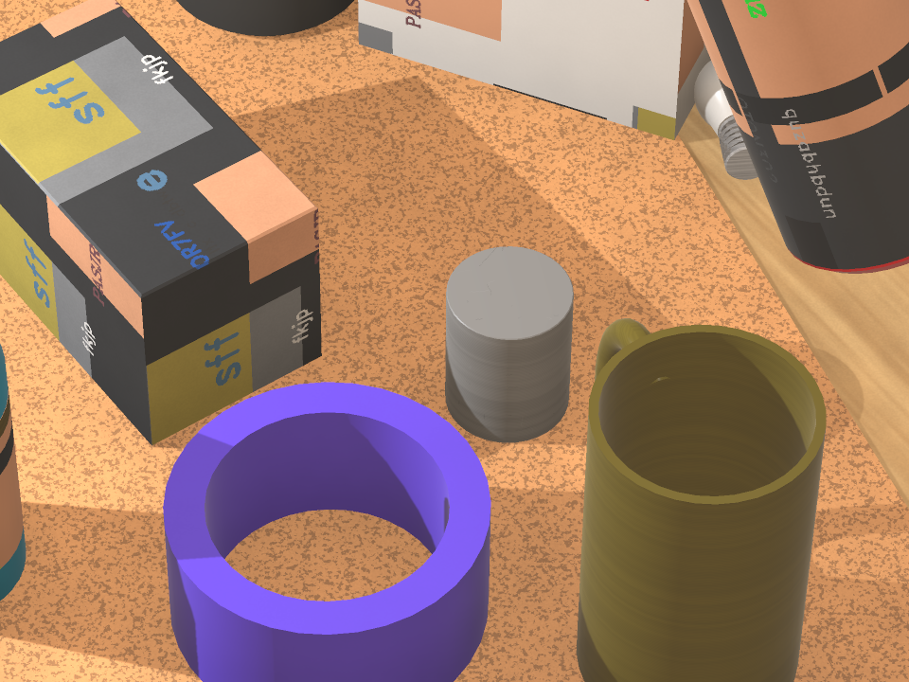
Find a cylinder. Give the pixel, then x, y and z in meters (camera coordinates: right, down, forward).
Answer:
[508, 344], at (0.017, 0.001, 1.293)

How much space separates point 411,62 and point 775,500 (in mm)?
332

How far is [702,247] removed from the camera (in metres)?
1.390

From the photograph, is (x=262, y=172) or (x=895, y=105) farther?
(x=262, y=172)

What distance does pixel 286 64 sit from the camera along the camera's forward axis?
1448 millimetres

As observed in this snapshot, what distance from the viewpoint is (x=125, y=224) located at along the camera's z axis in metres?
1.294

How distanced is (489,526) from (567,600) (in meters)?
0.055

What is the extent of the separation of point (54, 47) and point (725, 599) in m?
0.315

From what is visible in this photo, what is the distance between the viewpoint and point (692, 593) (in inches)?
47.05

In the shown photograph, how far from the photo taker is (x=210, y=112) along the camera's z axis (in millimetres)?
1328

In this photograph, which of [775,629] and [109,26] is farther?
[109,26]

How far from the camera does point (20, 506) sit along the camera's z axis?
127.5 centimetres

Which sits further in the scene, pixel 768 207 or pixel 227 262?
pixel 768 207

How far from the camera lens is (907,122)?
1.165 meters

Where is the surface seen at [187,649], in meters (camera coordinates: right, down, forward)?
(-0.084, 0.096, 1.262)

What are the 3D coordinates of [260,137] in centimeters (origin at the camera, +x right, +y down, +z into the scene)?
(-6.8, -7.2, 142.3)

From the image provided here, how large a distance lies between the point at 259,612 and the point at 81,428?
0.139 metres

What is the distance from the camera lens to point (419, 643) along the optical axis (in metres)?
1.233
